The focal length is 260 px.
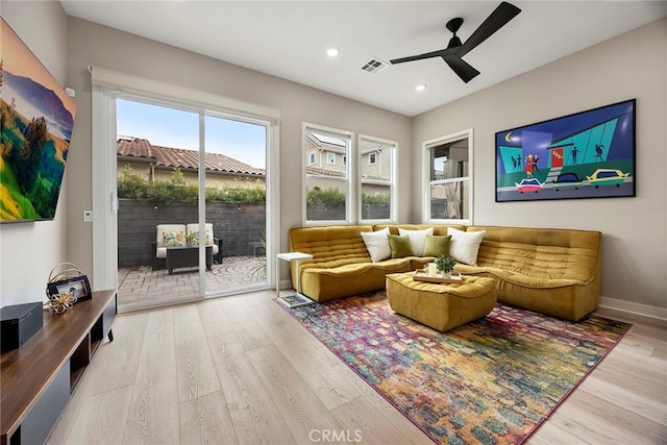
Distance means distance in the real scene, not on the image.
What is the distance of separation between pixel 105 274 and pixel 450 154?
522 centimetres

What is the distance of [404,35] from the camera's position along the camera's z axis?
2.89 meters

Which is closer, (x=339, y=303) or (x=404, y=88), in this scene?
(x=339, y=303)

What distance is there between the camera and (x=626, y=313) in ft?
9.26

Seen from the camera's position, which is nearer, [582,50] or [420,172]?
[582,50]

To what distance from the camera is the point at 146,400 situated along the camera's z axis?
1565 millimetres

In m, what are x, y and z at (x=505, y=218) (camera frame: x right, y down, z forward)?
(2.55, -0.06, 3.89)

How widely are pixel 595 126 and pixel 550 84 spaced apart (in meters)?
0.79

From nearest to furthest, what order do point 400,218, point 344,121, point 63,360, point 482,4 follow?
point 63,360 < point 482,4 < point 344,121 < point 400,218

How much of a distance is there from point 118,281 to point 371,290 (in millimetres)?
2996

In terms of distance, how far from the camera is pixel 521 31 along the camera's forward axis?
9.23 ft

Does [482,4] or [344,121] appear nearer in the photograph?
[482,4]

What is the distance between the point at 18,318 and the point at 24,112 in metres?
1.24

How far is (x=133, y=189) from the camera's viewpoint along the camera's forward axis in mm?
2961

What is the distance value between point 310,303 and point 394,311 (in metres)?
1.01

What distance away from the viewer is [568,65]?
3244 millimetres

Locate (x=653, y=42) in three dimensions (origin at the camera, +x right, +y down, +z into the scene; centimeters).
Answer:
(325, -183, 267)

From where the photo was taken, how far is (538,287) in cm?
280

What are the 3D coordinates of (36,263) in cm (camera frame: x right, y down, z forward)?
(-230, 31, 204)

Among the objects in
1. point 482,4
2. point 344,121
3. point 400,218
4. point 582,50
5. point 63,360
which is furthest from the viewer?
point 400,218

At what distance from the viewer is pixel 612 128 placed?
9.60 ft

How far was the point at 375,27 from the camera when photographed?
2.76 metres

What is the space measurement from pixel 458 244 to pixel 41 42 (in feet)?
16.0
